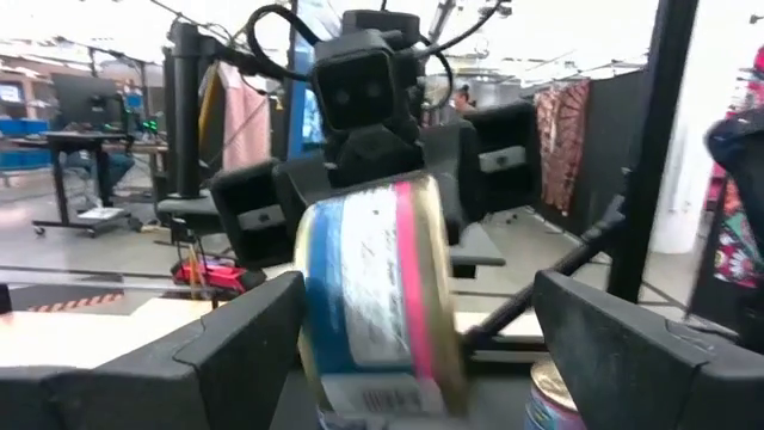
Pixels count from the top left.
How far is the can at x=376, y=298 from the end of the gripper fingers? 1.4 cm.
